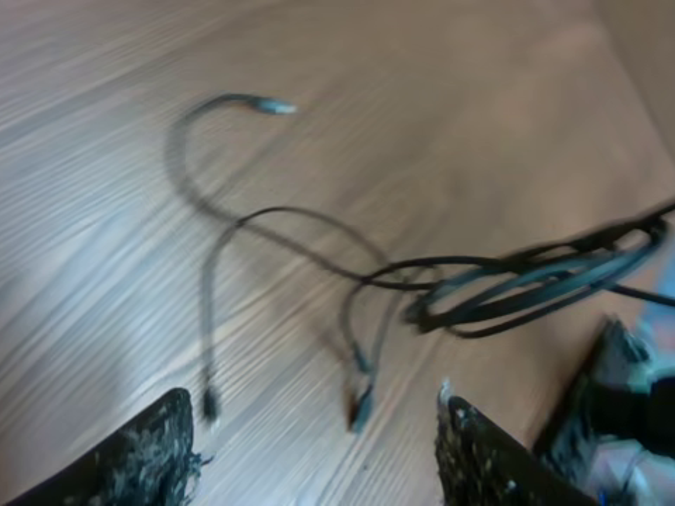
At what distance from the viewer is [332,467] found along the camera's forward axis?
1.379 feet

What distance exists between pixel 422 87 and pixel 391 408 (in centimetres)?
37.2

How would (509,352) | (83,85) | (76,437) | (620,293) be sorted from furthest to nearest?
1. (620,293)
2. (509,352)
3. (83,85)
4. (76,437)

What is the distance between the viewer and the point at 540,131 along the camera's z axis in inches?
26.45

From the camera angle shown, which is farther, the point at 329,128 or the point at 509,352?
the point at 509,352

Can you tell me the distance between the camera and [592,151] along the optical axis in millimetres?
740

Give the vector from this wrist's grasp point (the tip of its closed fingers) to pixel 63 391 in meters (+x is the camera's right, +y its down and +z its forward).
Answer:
(-0.192, 0.065, 0.223)

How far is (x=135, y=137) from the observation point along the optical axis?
1.219ft

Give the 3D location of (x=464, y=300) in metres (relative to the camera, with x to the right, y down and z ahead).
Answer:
(0.139, 0.052, 0.506)

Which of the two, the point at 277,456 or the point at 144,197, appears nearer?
the point at 144,197

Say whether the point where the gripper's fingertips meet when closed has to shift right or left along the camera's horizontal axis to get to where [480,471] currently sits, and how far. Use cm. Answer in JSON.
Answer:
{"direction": "right", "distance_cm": 2.7}

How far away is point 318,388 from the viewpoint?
42.5cm

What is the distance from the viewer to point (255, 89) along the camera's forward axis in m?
0.437

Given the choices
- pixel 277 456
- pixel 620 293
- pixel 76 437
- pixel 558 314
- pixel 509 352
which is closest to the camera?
pixel 76 437

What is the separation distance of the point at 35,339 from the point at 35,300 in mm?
28

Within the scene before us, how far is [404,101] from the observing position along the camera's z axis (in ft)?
1.764

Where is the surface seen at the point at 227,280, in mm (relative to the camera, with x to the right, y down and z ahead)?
(-96, 24, 394)

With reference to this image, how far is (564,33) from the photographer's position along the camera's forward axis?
750mm

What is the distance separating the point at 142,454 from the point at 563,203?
71.2 cm

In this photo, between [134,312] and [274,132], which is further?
[274,132]

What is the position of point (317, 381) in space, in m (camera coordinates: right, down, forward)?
(-0.019, 0.120, 0.426)

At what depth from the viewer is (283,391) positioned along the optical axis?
1.333 feet

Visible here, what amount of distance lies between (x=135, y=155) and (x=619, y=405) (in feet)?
1.852

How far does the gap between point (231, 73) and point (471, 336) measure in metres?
0.386

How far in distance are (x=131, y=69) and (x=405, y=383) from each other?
0.393m

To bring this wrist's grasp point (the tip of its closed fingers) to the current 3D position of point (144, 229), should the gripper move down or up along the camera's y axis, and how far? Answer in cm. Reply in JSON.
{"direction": "up", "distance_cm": 5.3}

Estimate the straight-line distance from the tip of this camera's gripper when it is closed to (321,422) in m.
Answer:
0.348
